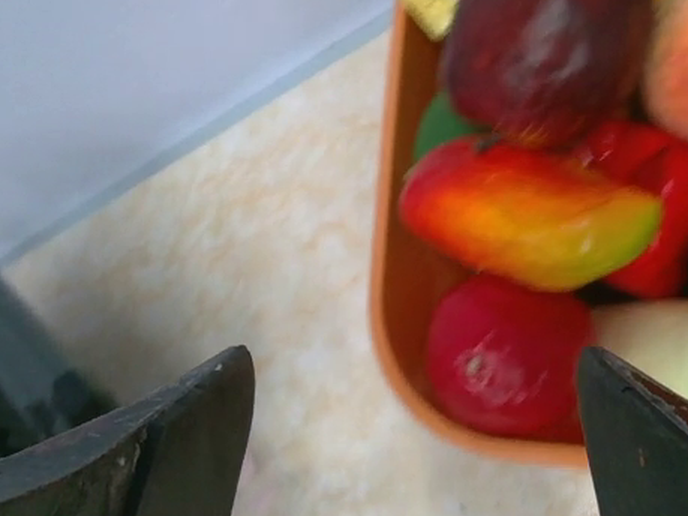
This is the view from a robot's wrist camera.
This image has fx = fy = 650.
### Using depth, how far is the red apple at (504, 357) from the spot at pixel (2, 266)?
73 centimeters

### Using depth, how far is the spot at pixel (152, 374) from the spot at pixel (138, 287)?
9 centimeters

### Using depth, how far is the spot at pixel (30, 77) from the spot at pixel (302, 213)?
26 centimeters

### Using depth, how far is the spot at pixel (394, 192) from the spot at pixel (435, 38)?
10 centimeters

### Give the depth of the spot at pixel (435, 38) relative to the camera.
36 centimeters

